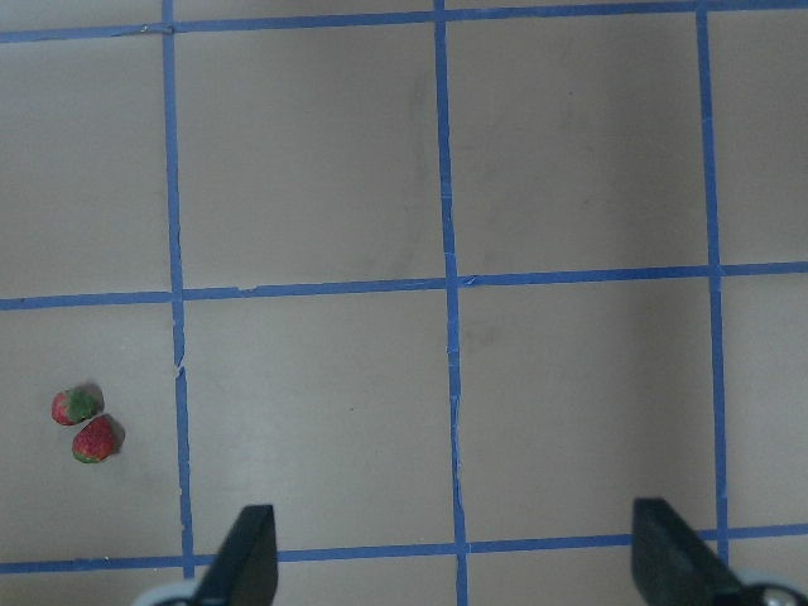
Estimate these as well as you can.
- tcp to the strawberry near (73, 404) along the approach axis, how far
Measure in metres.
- Close to 0.326 m.
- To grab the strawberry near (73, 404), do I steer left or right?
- For the strawberry near (73, 404), it's left.
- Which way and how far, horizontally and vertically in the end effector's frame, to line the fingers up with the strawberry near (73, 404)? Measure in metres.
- It's 0.296 m to the left and 0.061 m down.
